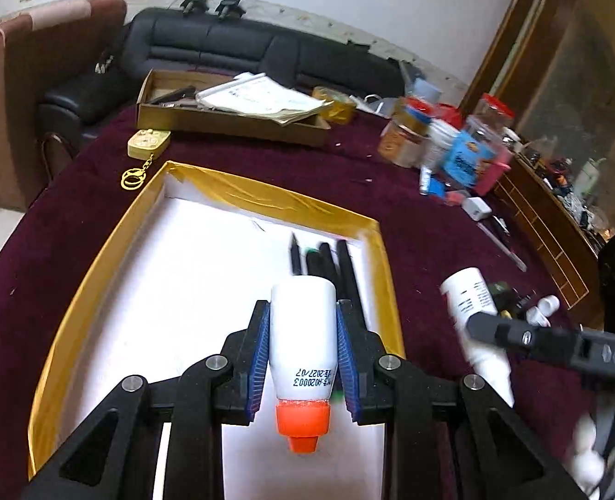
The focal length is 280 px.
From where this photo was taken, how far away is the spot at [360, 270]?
about 0.283 m
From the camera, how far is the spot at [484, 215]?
about 0.499 m
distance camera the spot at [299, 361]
about 0.096 m
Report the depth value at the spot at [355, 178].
about 0.430 m
